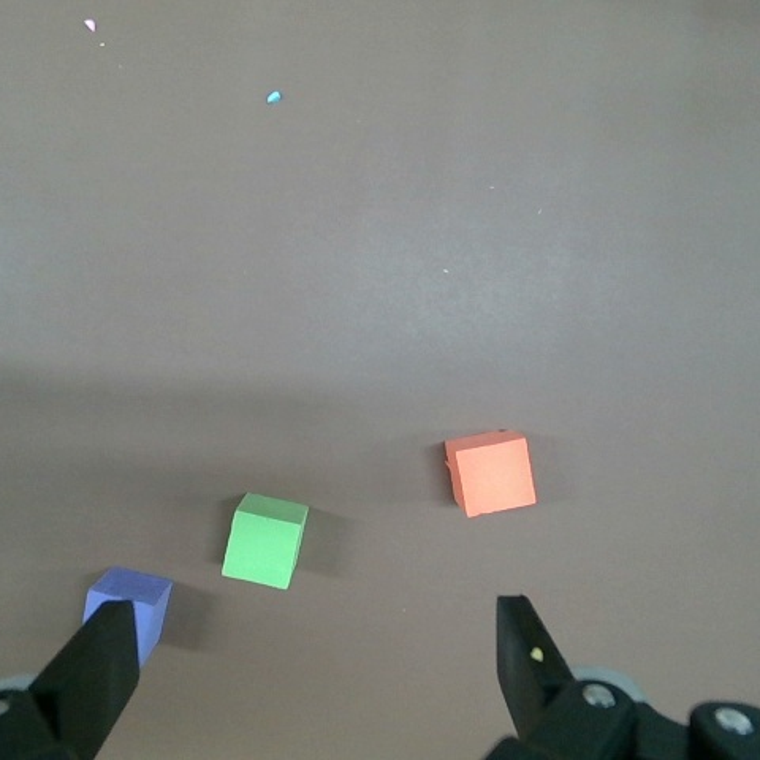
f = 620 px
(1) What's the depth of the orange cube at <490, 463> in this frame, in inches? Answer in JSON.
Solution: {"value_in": 20.5}
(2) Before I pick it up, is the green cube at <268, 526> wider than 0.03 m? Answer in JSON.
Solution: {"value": true}
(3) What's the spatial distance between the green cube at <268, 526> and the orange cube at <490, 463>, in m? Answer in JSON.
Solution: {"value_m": 0.197}
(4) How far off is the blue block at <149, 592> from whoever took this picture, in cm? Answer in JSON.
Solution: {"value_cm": 55.2}
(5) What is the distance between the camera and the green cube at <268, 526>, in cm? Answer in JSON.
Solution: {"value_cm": 52.5}
